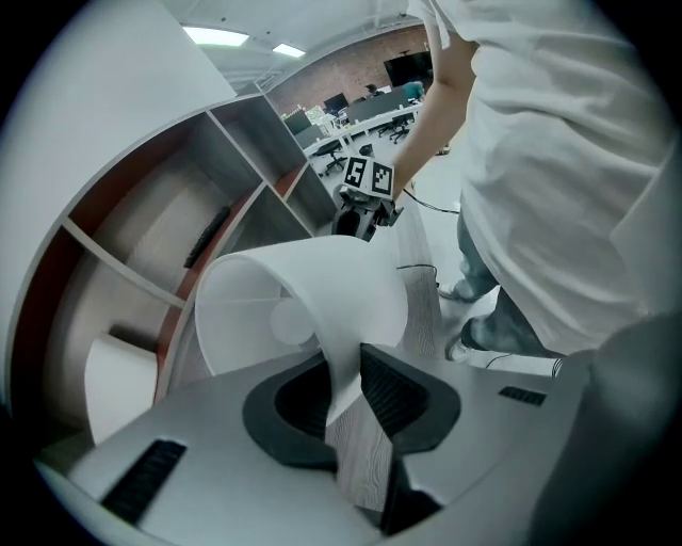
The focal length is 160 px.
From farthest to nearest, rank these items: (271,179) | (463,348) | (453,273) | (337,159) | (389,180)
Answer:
(337,159), (453,273), (463,348), (271,179), (389,180)

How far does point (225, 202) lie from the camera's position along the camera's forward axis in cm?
36.1

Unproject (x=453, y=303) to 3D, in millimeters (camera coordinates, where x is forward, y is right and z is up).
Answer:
(965, 758, -227)

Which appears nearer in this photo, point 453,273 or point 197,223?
point 197,223

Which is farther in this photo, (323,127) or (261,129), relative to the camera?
(323,127)

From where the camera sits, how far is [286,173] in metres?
0.55

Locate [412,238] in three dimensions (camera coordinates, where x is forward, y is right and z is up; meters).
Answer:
(0.468, 0.216, 0.099)

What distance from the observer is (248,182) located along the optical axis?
0.33 metres

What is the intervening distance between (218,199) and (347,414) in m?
0.64

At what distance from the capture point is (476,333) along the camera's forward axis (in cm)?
63.4

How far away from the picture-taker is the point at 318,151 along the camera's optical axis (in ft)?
8.39

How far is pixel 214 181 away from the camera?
1.081 feet

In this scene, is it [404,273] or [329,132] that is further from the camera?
[329,132]

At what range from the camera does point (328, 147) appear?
247.2cm

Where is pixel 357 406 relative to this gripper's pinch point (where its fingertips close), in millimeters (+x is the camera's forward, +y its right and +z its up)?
(208, 28, -275)

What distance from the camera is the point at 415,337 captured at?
0.32 metres

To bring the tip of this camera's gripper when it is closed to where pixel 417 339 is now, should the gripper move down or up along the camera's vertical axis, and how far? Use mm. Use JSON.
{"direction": "down", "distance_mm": 99}

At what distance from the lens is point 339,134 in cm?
183.4

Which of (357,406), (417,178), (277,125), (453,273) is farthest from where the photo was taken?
(417,178)

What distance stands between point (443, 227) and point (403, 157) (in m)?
1.26

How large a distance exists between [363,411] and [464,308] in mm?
982

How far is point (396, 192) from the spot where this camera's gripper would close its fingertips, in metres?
0.33

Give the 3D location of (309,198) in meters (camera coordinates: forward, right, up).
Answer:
(0.653, -0.143, 0.309)

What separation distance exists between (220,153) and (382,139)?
374.5 centimetres

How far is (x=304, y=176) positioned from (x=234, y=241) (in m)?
0.37

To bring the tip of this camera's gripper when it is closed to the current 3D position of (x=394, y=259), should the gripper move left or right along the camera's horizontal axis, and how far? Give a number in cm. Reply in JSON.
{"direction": "right", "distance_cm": 14.5}

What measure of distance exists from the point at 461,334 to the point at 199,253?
1.20m
